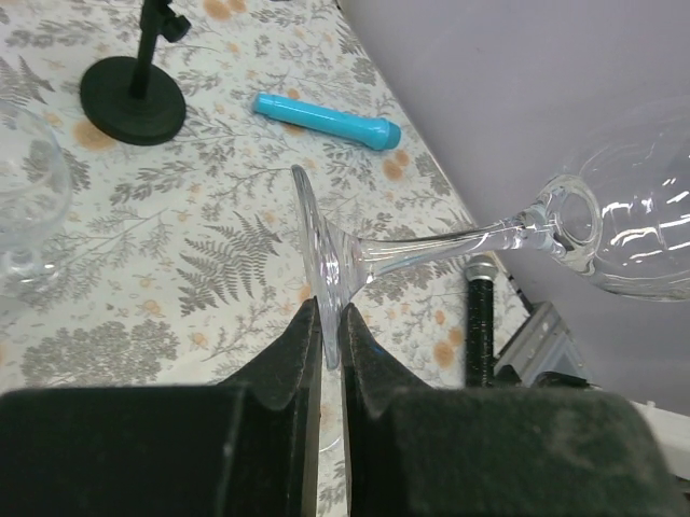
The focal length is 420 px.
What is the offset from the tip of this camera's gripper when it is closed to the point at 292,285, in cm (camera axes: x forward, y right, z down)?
(38.0, -5.3, 1.1)

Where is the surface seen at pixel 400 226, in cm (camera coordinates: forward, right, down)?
(66.3, 10.0, -5.6)

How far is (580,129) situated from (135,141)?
61.4 centimetres

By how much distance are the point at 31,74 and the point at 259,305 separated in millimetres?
350

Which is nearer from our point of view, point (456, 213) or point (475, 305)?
point (475, 305)

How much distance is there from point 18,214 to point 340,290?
41.0 centimetres

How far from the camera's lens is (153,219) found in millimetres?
467

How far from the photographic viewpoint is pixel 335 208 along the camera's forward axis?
60.8 centimetres

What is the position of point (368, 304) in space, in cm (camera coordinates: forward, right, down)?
(58.2, 4.3, 5.7)

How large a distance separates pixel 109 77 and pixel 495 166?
1.945 feet

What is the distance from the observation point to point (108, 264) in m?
0.428

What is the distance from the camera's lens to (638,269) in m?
0.140

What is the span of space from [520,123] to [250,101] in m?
0.424

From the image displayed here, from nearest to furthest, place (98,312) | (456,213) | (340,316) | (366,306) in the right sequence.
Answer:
1. (340,316)
2. (98,312)
3. (366,306)
4. (456,213)

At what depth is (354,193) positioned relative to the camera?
2.086 feet

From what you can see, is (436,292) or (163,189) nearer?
(163,189)

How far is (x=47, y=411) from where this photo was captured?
33 millimetres

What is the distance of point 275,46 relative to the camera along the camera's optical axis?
0.653m

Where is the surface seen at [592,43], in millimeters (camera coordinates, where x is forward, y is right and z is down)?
(570, 349, -299)

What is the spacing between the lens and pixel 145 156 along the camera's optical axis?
1.593 ft

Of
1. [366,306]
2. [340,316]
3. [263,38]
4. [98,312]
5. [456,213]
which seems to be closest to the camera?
[340,316]

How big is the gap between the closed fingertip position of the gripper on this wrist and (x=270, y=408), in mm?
97

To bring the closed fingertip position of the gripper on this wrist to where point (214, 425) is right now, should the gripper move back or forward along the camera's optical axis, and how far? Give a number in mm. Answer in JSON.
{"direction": "back", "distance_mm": 111}

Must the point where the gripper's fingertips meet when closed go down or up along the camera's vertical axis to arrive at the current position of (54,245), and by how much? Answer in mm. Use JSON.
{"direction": "up", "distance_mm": 35}

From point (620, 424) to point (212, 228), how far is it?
500 millimetres

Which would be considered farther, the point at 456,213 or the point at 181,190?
the point at 456,213

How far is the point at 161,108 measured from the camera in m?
0.497
